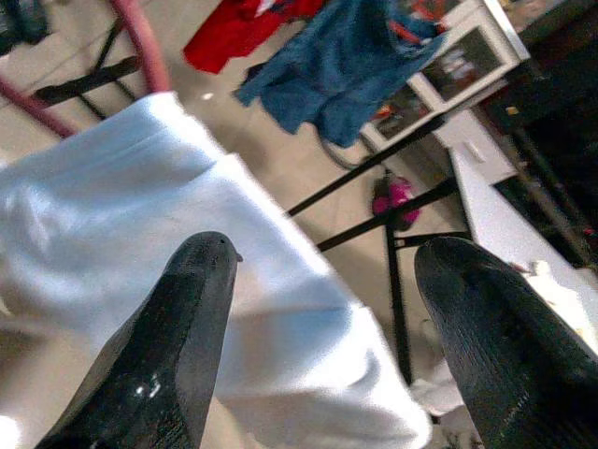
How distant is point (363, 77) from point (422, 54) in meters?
0.130

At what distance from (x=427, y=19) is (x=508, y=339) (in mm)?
914

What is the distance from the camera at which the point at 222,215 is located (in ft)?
0.440

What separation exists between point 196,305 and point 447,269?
55 millimetres

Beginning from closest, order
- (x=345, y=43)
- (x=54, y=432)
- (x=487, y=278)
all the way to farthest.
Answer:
(x=54, y=432) < (x=487, y=278) < (x=345, y=43)

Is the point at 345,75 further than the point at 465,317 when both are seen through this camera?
Yes

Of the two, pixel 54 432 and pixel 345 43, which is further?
pixel 345 43

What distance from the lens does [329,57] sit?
0.752 metres

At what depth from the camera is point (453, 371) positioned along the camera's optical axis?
0.084m

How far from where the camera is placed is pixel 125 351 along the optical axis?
0.191ft

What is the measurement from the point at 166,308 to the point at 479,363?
5.9 cm

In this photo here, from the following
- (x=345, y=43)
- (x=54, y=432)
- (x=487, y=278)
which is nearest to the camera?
(x=54, y=432)

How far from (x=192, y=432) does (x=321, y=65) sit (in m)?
0.781

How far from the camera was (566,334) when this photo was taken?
0.060 metres

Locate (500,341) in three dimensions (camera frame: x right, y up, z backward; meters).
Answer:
(0.035, -0.021, -0.066)

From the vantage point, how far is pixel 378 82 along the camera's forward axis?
850 mm

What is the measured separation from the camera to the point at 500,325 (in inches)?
2.61

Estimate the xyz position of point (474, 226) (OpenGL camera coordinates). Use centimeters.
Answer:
(36.0, -1.1, -77.2)

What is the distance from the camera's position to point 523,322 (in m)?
0.063

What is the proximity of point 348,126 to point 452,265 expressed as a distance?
85.1cm

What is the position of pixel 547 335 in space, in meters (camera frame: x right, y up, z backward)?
(0.040, -0.018, -0.060)

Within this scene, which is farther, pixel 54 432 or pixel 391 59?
pixel 391 59

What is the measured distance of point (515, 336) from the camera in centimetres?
6.3
